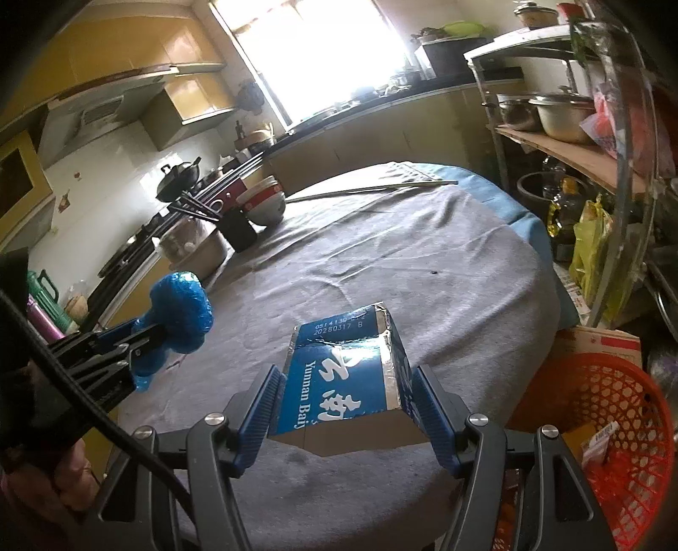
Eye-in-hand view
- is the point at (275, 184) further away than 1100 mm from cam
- nope
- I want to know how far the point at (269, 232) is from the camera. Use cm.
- 60.7 cm from the camera.
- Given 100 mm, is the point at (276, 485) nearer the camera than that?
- nope
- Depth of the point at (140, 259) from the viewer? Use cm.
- About 66.2 cm.
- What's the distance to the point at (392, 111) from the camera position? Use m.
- About 1.177 m from the camera.
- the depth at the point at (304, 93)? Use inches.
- Approximately 63.7 in.
